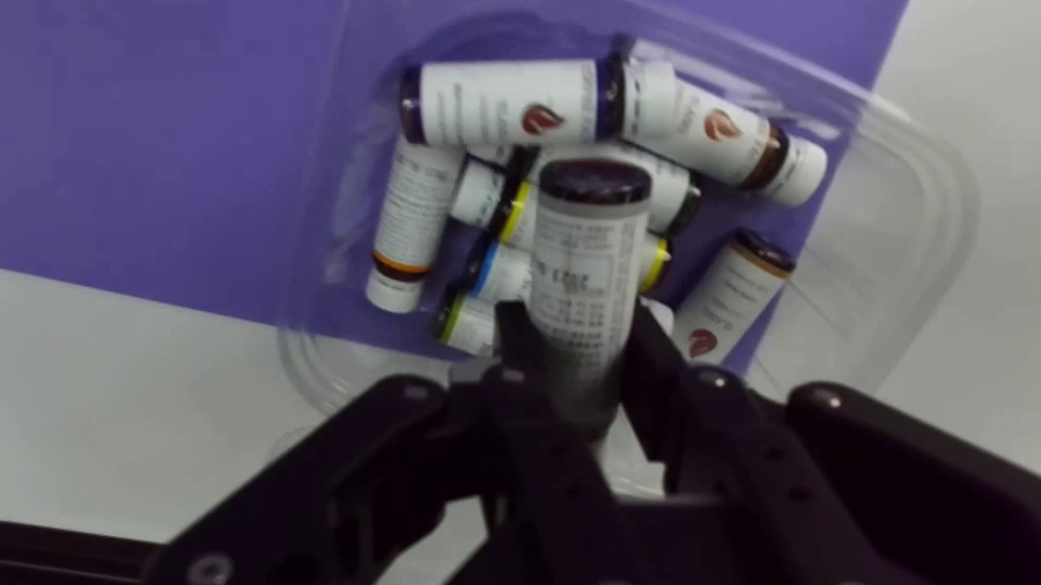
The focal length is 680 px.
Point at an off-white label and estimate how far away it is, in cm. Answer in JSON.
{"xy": [493, 101], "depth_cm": 19.4}
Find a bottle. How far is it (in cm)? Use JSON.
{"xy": [558, 101], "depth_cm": 19.2}
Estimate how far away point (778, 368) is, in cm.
28.2
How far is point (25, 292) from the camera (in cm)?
29.8
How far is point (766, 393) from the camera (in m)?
0.288
